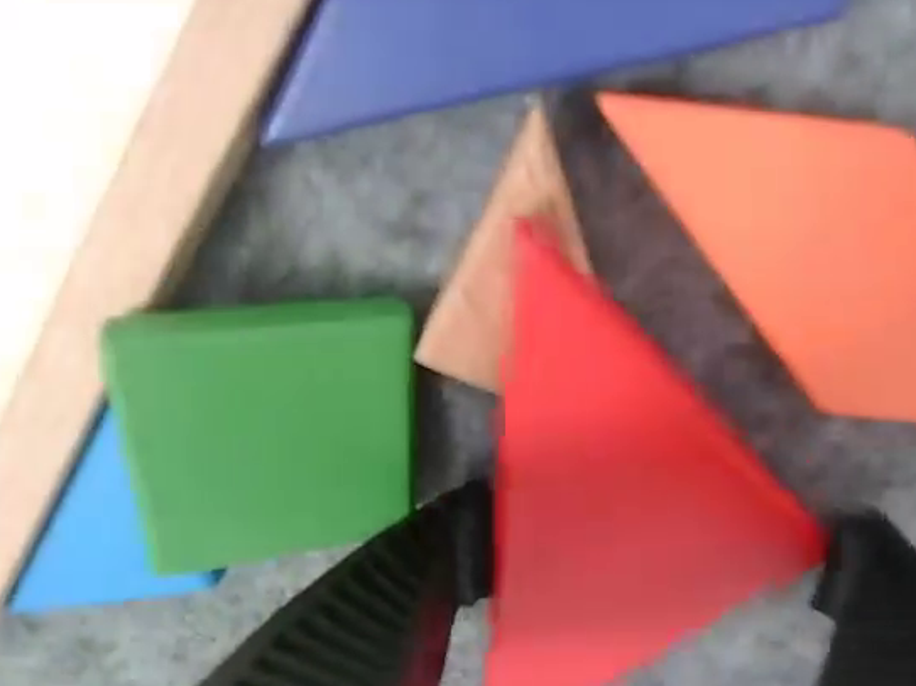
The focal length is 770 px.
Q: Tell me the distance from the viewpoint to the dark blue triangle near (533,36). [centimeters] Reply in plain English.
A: 8.1 cm.
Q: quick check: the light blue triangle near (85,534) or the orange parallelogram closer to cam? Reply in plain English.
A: The orange parallelogram is closest.
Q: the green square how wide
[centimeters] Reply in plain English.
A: Just about 3.6 cm.
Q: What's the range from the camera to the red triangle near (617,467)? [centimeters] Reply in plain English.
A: Depth: 10.4 cm.
